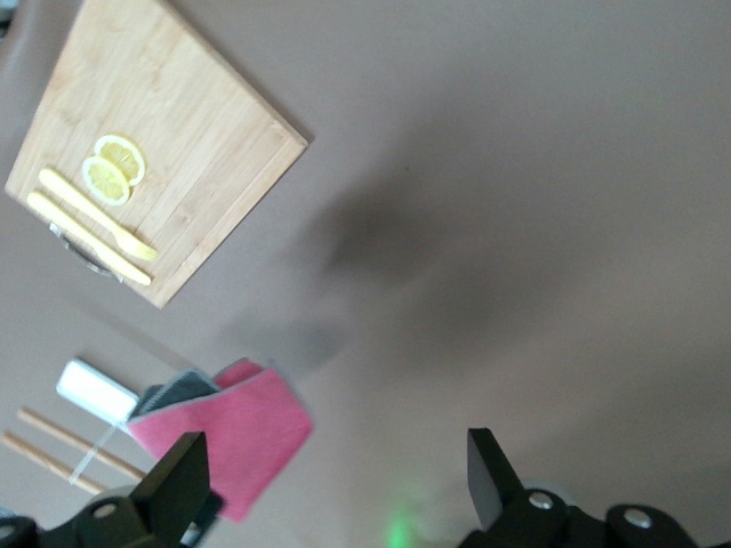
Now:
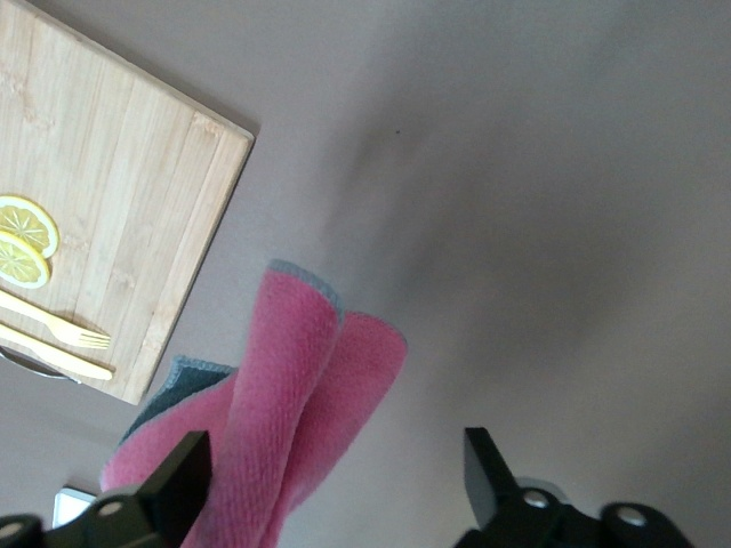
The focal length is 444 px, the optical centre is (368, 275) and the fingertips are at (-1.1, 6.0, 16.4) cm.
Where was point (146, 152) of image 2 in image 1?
[230, 135]
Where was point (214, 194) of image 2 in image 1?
[269, 176]
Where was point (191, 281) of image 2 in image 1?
[232, 229]
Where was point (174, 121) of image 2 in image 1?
[257, 121]
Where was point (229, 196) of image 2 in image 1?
[278, 179]
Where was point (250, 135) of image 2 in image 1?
[306, 143]
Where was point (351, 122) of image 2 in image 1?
[377, 153]
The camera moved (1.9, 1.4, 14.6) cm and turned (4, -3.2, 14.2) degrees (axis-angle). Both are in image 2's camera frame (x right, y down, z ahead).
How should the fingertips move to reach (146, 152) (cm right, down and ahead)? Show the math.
Match in image 1: (230, 135)
Lens distortion: small
Corrected for the turn = (230, 135) rotated by (-4, 3.2, -14.2) degrees = (233, 204)
Disparity in x = 233 - 146 = 87 px
Pixels from centre = 233 - 368 = -135 px
Depth = (focal length × move right - pixels from centre × move ahead) / disparity = (444 × 1.9 - (-135) × 14.6) / 87 = (843.6 - (-1971)) / 87 = 2814.6 / 87 = 32.4 cm
Right of the camera ≈ -16.4 cm
Down from the camera ≈ -9.1 cm
Offset = (right, down, depth) - fingertips = (-16.4, -9.1, 32.4) - (-1.1, 6.0, 16.4) = (-15.3, -15.1, 16.0) cm
Between the fingers? no
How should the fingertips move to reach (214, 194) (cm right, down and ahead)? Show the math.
Match in image 1: (269, 176)
Lens distortion: small
Corrected for the turn = (269, 176) rotated by (-4, 3.2, -14.2) degrees = (279, 232)
Disparity in x = 279 - 214 = 65 px
Pixels from centre = 279 - 368 = -89 px
Depth = (focal length × move right - pixels from centre × move ahead) / disparity = (444 × 1.9 - (-89) × 14.6) / 65 = (843.6 - (-1299.4)) / 65 = 2143 / 65 = 33.0 cm
Right of the camera = (x - centre x) × depth / focal length = (214 - 368) × 33.0 / 444 = -11.4 cm
Down from the camera = (y - centre y) × depth / focal length = (194 - 275) × 33.0 / 444 = -6.0 cm
Offset = (right, down, depth) - fingertips = (-11.4, -6.0, 33.0) - (-1.1, 6.0, 16.4) = (-10.3, -12.0, 16.6) cm
Between the fingers? no
